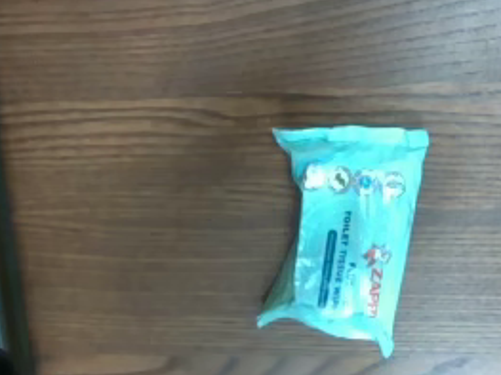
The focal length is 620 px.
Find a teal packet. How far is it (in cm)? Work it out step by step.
Location: (357, 164)
Opposite edges: (333, 334), (352, 126)
Span in the image = sqrt((352 - 333)^2 + (334 - 126)^2) = 209 px
Physical span: about 11.8 cm
Distance from the camera = focal length * physical span / span in the image = 620 * 11.8 / 209 = 35.0 cm
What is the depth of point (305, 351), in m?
0.380
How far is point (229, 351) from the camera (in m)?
0.384
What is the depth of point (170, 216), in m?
0.371
